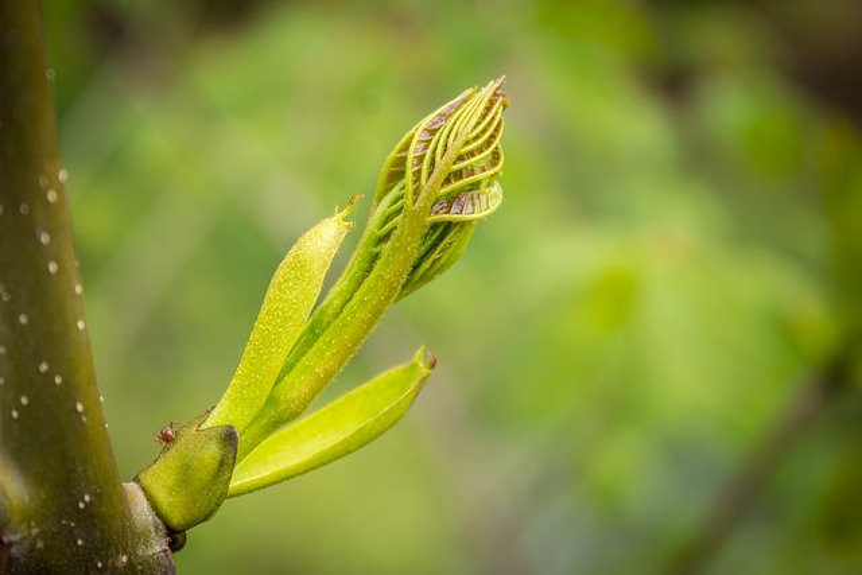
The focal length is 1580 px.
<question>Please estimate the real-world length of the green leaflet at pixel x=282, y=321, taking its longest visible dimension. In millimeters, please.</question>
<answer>25</answer>
